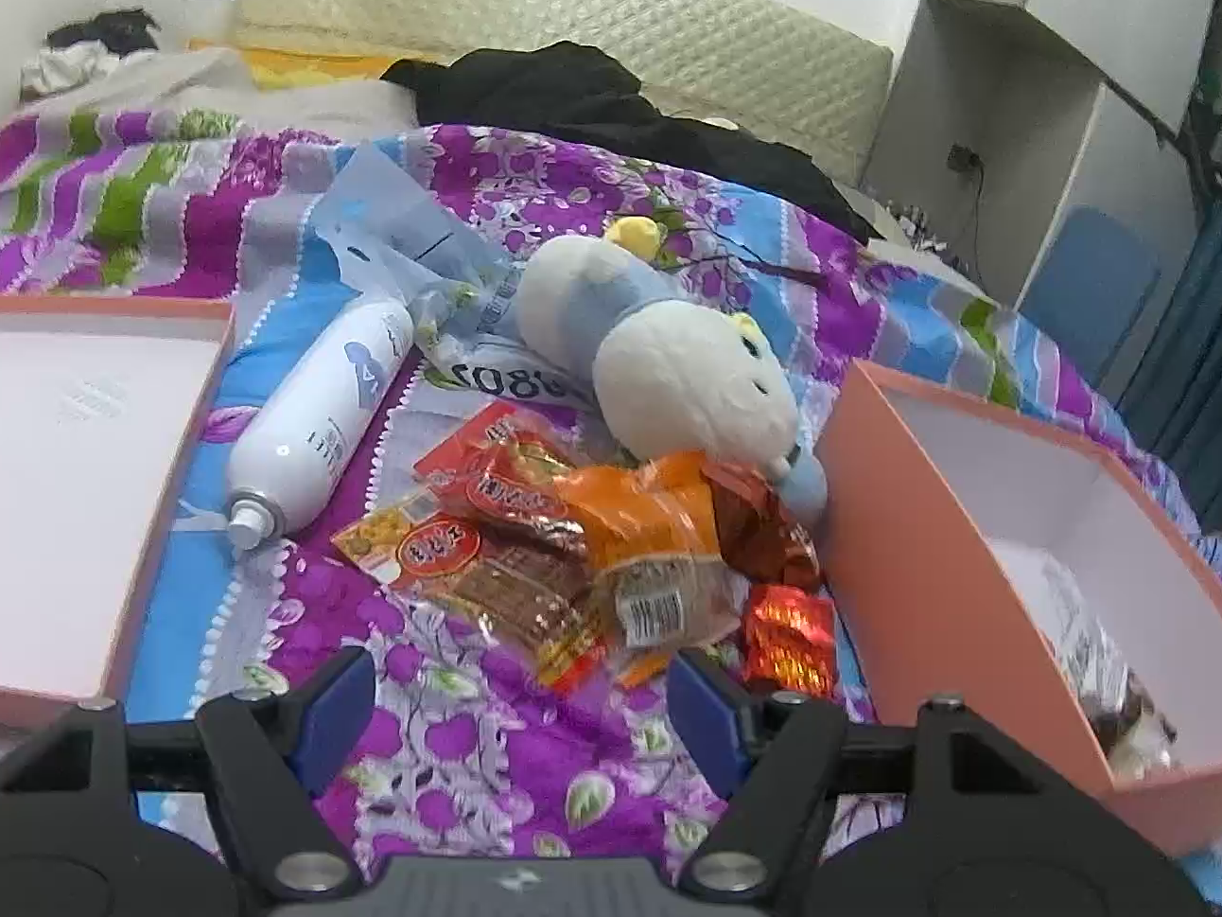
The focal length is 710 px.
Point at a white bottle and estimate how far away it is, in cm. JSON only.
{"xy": [326, 424], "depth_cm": 37.1}
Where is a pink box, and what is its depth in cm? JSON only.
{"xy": [1025, 565], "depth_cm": 50.7}
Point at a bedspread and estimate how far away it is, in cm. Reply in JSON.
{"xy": [449, 754], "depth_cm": 28.5}
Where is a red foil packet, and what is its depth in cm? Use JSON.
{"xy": [790, 636], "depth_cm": 37.0}
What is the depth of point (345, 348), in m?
0.42
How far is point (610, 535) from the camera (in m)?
0.34
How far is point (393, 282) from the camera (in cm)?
49.1
